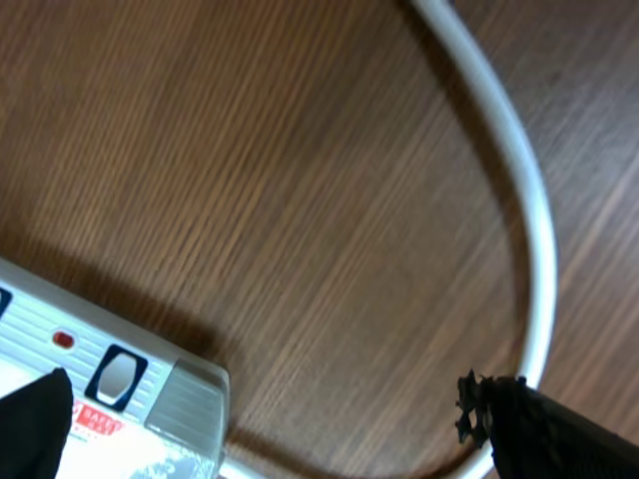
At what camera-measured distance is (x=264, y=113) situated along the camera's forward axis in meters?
0.164

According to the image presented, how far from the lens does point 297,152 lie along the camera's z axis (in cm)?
16.7

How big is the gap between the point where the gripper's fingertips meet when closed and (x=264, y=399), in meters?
0.092

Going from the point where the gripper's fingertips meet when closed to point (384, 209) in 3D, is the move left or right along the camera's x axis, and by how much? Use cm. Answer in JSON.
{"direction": "right", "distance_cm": 3.4}

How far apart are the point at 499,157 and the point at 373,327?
0.084 meters

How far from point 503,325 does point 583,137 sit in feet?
0.263

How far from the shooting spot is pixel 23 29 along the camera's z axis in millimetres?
152

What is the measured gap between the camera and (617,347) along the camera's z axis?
0.625 ft

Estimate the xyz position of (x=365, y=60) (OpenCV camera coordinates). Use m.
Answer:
(0.017, -0.068, 0.165)

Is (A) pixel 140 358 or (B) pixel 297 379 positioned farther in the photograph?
(B) pixel 297 379

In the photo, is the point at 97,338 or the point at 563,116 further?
the point at 563,116

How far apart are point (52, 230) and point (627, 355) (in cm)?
24.2

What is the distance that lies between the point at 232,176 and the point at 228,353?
0.072m

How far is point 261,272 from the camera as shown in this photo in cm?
17.2

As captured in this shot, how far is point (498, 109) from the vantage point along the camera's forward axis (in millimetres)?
168

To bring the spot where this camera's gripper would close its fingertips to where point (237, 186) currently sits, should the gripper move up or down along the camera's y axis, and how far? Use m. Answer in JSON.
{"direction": "up", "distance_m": 0.055}

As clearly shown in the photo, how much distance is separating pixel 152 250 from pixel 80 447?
7.6 cm

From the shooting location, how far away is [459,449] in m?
0.190

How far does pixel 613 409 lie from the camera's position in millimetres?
194

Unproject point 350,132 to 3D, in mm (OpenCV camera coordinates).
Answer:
(12, -41, 168)

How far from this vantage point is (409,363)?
7.21 inches

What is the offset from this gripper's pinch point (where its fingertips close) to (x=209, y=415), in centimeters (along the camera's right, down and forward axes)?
(-3.2, 3.1, 6.2)

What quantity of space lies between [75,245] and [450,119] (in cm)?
15.5

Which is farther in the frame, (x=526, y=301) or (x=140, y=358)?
(x=526, y=301)

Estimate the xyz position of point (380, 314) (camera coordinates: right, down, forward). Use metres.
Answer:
(0.024, 0.031, 0.179)
